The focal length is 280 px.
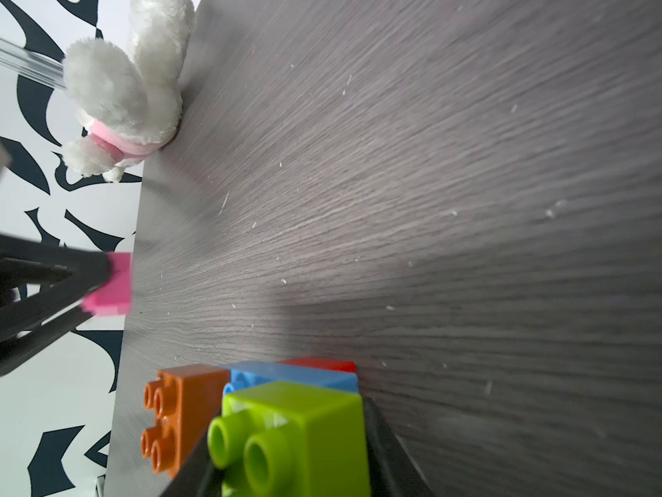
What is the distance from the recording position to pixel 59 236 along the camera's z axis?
1.648 ft

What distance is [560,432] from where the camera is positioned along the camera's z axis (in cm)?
7.0

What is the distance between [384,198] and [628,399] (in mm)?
81

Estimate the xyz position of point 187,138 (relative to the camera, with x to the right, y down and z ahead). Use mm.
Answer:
(-189, -134, 350)

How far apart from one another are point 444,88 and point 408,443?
0.376ft

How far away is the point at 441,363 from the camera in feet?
0.298

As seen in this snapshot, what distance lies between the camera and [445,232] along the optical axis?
96mm

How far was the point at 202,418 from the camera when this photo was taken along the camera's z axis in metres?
0.090

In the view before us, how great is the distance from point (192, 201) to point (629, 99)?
0.324m

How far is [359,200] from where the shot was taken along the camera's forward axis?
0.406ft

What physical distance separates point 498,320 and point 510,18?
0.085 meters

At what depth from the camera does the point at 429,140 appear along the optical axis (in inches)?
4.09

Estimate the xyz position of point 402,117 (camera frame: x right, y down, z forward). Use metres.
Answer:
(0.028, -0.049, 0.114)

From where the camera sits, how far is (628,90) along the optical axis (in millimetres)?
71

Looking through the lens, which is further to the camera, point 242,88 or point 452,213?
point 242,88

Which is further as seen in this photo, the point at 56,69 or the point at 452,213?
the point at 56,69

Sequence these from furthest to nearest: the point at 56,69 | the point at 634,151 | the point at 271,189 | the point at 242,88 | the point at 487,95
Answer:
the point at 56,69 → the point at 242,88 → the point at 271,189 → the point at 487,95 → the point at 634,151

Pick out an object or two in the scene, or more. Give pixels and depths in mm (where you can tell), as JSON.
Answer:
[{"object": "orange brick", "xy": [183, 413], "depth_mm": 87}, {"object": "red brick", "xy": [320, 365]}, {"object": "lime-green brick", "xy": [300, 429]}, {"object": "blue brick", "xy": [289, 375]}]
